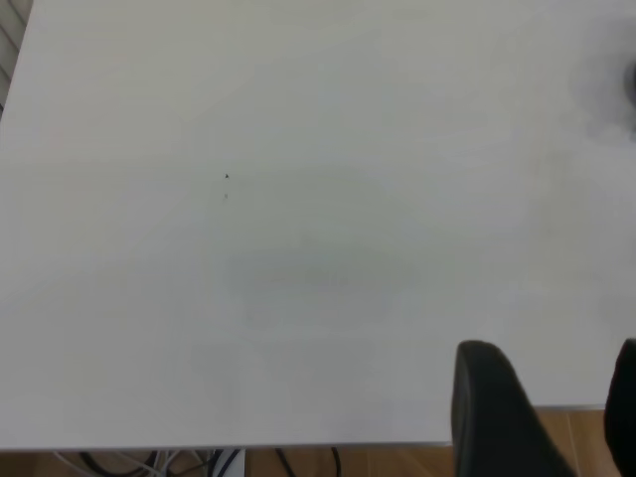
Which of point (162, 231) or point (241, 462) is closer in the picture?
point (162, 231)

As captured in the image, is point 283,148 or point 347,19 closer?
point 283,148

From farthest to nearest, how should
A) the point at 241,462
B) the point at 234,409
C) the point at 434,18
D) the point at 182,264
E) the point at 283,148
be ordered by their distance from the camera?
1. the point at 241,462
2. the point at 434,18
3. the point at 283,148
4. the point at 182,264
5. the point at 234,409

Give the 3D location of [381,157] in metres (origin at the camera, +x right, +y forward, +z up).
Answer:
(0.051, 0.550, 0.080)

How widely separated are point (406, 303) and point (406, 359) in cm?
4.6

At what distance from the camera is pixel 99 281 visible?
50.7 cm

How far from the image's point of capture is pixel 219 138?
56.4 cm

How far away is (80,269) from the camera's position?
0.51 m

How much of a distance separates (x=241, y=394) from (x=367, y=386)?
96 mm

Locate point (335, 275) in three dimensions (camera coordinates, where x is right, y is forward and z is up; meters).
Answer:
(0.009, 0.503, -0.025)

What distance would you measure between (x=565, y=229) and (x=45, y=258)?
0.44m

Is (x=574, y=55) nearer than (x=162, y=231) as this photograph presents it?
No

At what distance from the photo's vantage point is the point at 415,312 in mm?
488

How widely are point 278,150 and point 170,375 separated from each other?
0.22m

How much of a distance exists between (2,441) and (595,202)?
509 millimetres

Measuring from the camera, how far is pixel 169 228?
526 mm

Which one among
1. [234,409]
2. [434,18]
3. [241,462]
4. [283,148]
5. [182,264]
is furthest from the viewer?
[241,462]

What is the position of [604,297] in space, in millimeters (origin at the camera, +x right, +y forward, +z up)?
(223, 489, -41)

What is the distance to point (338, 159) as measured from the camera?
0.55 metres

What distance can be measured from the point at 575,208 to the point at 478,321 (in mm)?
136

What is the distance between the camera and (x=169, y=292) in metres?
0.50

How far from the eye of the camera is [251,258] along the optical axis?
0.51m

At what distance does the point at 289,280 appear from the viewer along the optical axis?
0.50 metres
